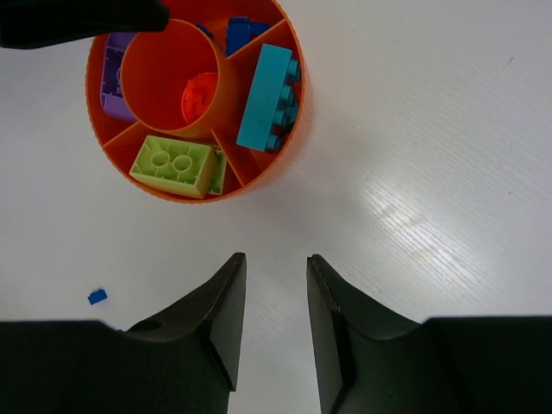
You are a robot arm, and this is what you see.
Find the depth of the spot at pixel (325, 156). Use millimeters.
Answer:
294 millimeters
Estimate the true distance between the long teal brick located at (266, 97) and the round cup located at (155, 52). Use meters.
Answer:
0.075 meters
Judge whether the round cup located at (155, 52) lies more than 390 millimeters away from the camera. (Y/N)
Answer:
N
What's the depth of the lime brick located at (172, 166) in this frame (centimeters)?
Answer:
22.3 centimeters
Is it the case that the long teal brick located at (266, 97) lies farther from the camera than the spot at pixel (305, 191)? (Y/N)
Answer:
N
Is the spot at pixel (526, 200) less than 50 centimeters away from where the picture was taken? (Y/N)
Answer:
Y
